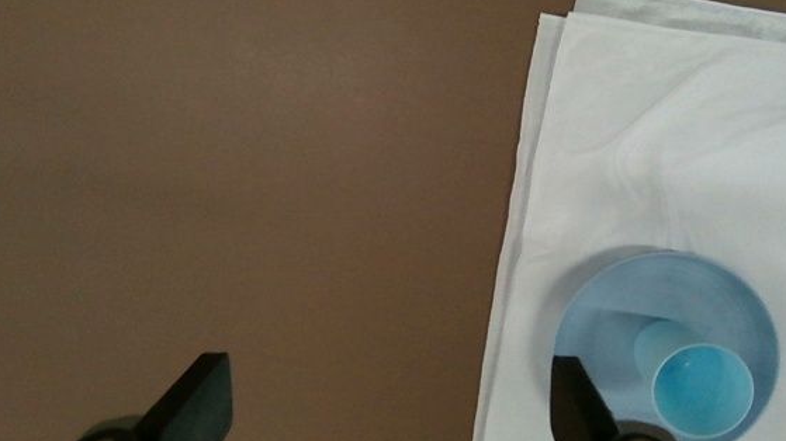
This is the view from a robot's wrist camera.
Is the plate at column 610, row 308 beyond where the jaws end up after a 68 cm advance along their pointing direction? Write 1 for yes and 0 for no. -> 0
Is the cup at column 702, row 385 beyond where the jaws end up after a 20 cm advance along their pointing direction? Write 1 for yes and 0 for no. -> 1
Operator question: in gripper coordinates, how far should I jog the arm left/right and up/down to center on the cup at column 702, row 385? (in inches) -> Right 9.5 in and down 5.3 in
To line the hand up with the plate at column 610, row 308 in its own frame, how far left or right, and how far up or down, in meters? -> Right 0.182 m and down 0.085 m
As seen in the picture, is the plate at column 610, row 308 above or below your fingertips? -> Above
